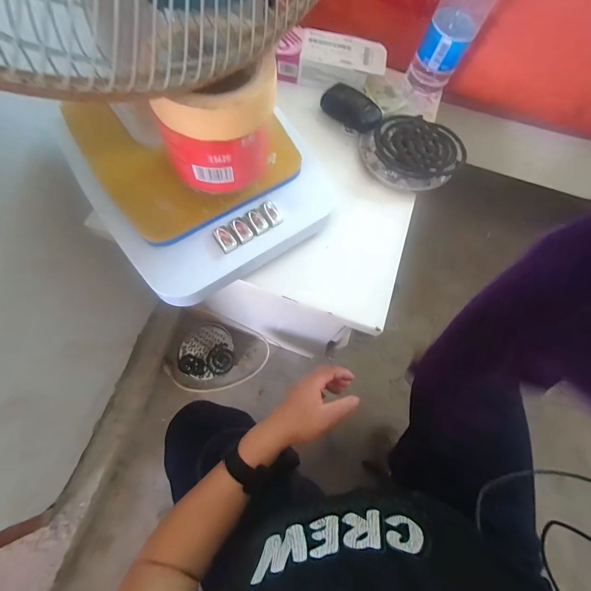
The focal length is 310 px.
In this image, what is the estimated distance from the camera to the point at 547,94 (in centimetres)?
51.2

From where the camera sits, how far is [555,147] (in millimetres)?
613

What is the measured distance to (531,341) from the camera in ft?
0.916

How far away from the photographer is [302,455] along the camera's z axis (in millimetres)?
760

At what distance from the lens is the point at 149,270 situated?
0.326 metres

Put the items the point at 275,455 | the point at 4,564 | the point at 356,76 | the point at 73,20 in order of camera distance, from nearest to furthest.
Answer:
the point at 73,20 < the point at 275,455 < the point at 356,76 < the point at 4,564

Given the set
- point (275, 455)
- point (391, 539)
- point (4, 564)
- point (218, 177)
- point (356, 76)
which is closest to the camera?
point (391, 539)

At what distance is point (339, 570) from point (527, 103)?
71.5cm

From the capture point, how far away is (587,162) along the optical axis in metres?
0.569

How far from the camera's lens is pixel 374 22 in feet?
1.591

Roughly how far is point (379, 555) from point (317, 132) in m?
0.499

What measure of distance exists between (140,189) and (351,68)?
14.92 inches

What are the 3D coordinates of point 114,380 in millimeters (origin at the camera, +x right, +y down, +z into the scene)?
(-412, 195, 698)

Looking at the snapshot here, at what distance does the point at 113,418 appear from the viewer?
27.03 inches

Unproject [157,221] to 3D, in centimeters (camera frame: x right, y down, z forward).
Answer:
(-14.6, -7.8, 32.4)

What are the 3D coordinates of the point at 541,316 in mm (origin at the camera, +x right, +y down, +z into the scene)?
(220, 18, 274)

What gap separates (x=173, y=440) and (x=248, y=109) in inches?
20.69

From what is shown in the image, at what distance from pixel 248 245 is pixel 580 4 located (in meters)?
0.573

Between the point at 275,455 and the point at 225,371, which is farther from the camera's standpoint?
the point at 225,371

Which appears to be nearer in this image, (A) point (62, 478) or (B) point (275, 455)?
(B) point (275, 455)

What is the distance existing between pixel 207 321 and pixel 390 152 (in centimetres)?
57.7

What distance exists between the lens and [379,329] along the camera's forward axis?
376 mm

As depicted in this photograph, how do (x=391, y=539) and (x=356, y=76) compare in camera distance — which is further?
(x=356, y=76)
